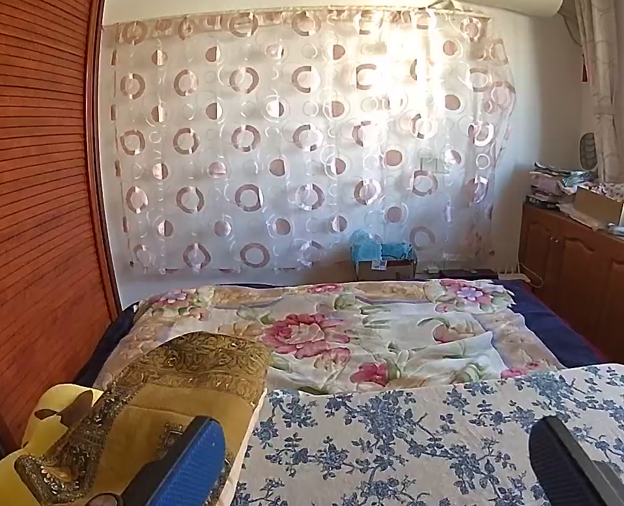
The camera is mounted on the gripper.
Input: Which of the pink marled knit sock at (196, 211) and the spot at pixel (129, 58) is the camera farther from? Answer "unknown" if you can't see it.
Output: unknown
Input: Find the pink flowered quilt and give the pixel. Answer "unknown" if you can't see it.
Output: (386, 333)
